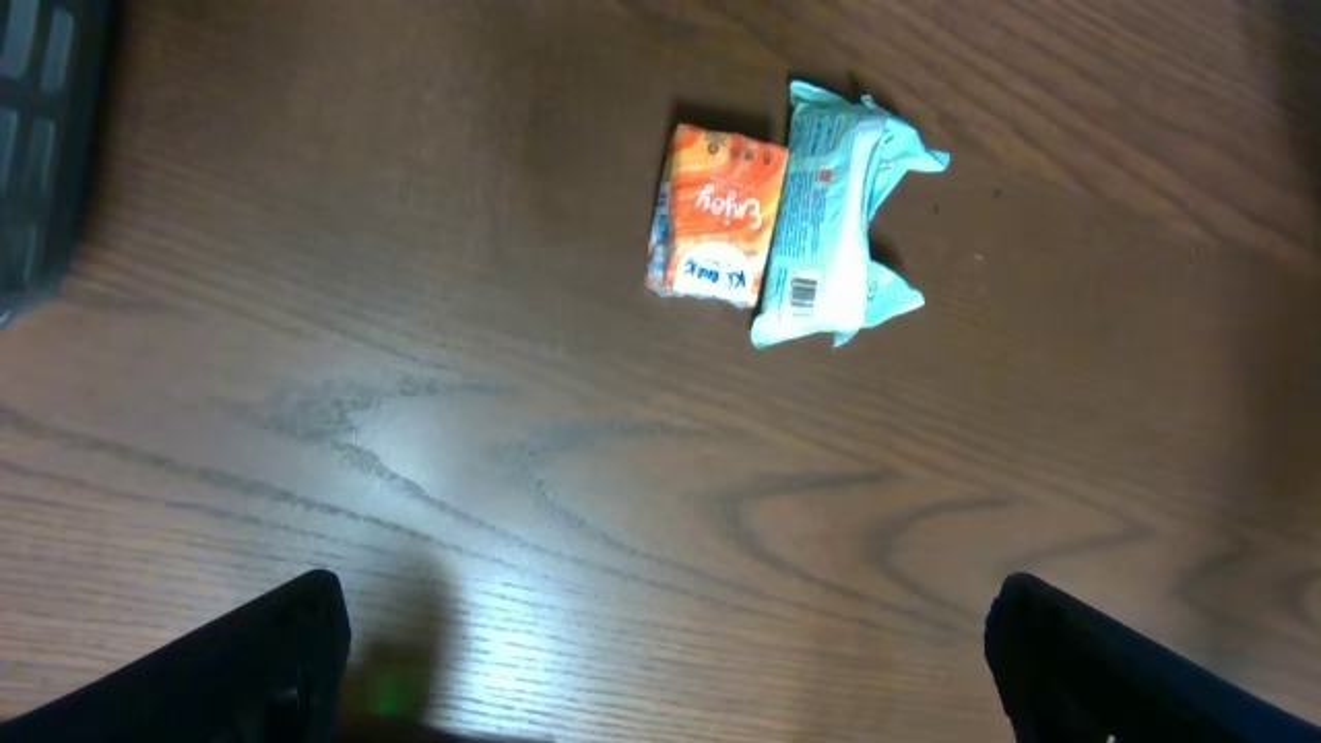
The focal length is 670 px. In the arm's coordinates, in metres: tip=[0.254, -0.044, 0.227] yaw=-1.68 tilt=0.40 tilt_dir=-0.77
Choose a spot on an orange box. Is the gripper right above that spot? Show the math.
Orange box: pixel (723, 178)
Where the gripper would land: (540, 372)
Offset right in the picture ≈ 0.079 m
Offset up in the picture ≈ 0.090 m
Picture right, in the arm's axes = (cos(yaw), sin(yaw)) = (cos(-1.68), sin(-1.68)) = (-0.109, -0.994)
Picture up, in the arm's axes = (-sin(yaw), cos(yaw)) = (0.994, -0.109)
Move = offset right * picture right + offset up * picture up = 0.079 * (-0.109, -0.994) + 0.090 * (0.994, -0.109) = (0.081, -0.088) m
Goal = tip + move = (0.254, -0.044) + (0.081, -0.088) = (0.335, -0.132) m
Distance to move = sqrt(0.081^2 + (-0.088)^2) = 0.120 m
Lined up (within 0.02 m)? 0.120 >= 0.02, so no
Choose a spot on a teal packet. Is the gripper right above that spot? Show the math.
Teal packet: pixel (832, 292)
Where the gripper would land: (540, 372)
Offset right in the picture ≈ 0.132 m
Offset up in the picture ≈ 0.040 m
Picture right, in the arm's axes = (cos(yaw), sin(yaw)) = (cos(-1.68), sin(-1.68)) = (-0.109, -0.994)
Picture up, in the arm's axes = (-sin(yaw), cos(yaw)) = (0.994, -0.109)
Move = offset right * picture right + offset up * picture up = 0.132 * (-0.109, -0.994) + 0.040 * (0.994, -0.109) = (0.025, -0.136) m
Goal = tip + move = (0.254, -0.044) + (0.025, -0.136) = (0.279, -0.180) m
Distance to move = sqrt(0.025^2 + (-0.136)^2) = 0.138 m
Lined up (within 0.02 m)? 0.138 >= 0.02, so no
